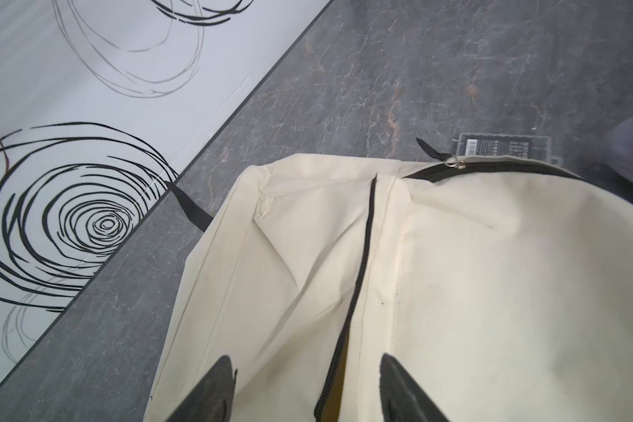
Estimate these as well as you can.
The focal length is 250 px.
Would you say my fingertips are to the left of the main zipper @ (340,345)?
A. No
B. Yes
B
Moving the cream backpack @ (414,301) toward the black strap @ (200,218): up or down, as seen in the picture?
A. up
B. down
A
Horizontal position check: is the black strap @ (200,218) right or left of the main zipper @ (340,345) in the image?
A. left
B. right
A
